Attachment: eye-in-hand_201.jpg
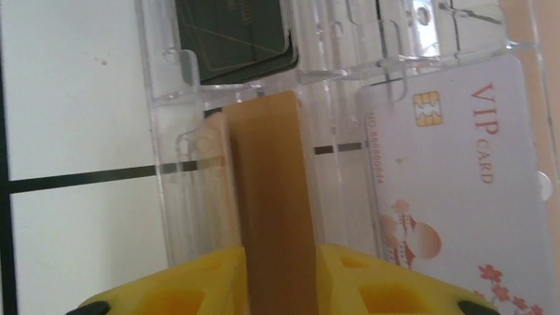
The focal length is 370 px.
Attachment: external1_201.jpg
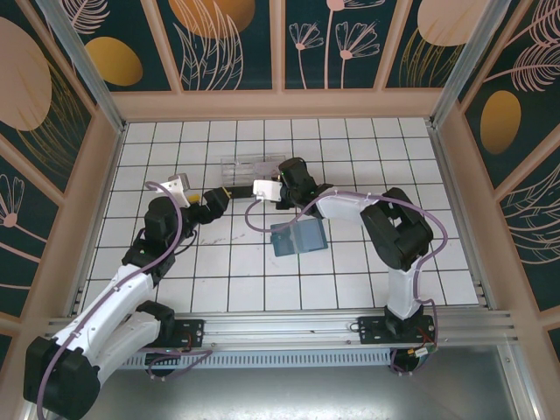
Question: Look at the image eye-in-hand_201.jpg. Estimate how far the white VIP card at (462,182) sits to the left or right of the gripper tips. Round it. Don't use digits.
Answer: right six centimetres

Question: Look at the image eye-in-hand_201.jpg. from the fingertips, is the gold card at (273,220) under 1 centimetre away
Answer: no

